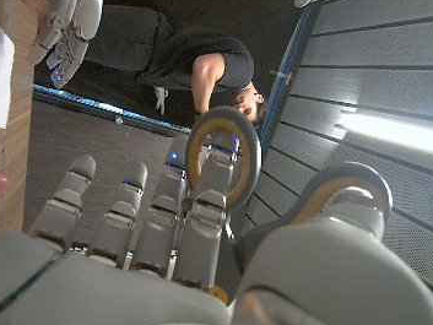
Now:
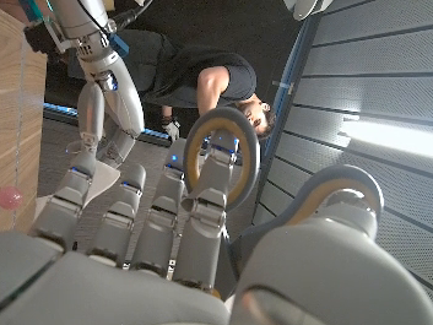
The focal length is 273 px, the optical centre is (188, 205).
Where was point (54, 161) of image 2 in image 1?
[44, 145]
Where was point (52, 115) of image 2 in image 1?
[42, 97]
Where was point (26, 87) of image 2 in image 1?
[14, 64]
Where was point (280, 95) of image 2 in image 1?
[277, 84]
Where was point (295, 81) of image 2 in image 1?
[292, 71]
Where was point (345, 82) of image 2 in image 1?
[344, 73]
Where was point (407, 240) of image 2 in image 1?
[399, 234]
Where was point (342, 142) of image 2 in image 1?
[339, 135]
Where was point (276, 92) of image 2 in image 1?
[274, 81]
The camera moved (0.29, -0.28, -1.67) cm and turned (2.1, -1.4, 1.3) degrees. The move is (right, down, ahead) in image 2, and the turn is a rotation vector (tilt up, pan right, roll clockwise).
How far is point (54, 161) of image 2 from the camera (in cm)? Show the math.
In image 1: (44, 145)
Lens distortion: small, but non-square pixels can throw off triangulation
Depth by eye ≈ 187.1 cm
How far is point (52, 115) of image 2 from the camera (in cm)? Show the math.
In image 1: (42, 97)
Lens distortion: small, but non-square pixels can throw off triangulation
Depth by eye ≈ 181.3 cm
